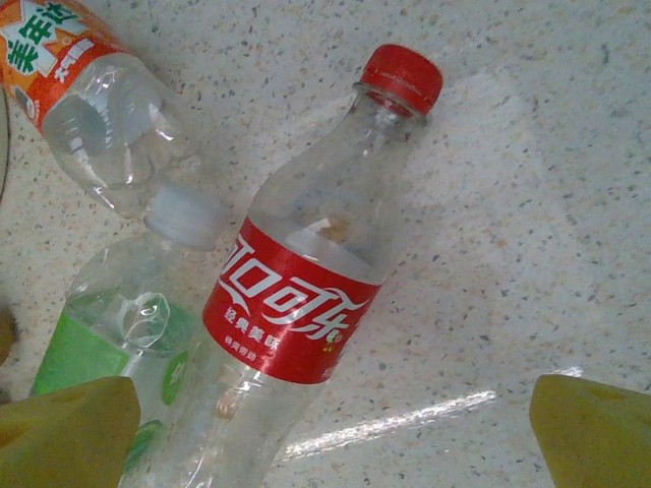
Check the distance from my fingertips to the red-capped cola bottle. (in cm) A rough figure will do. 5
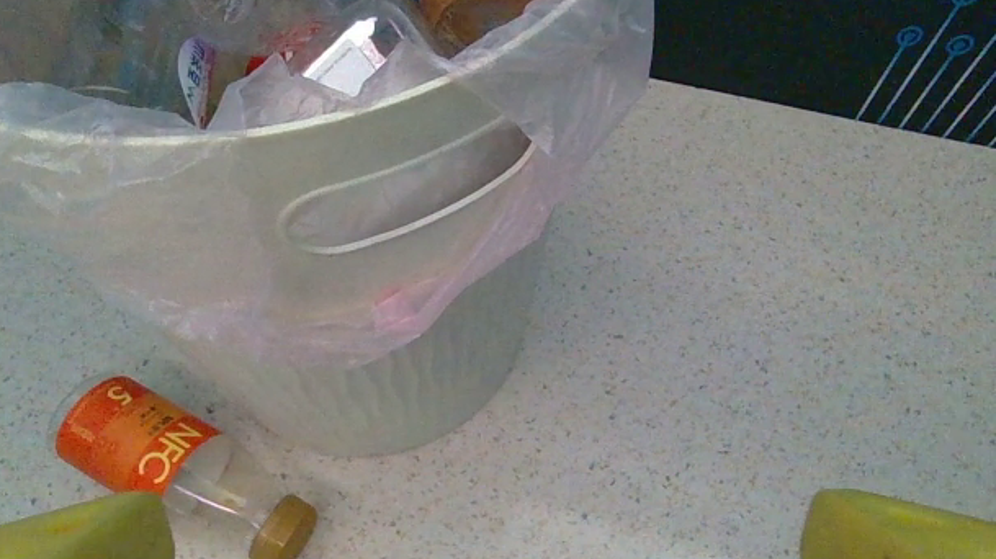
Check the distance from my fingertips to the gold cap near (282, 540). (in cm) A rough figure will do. 29
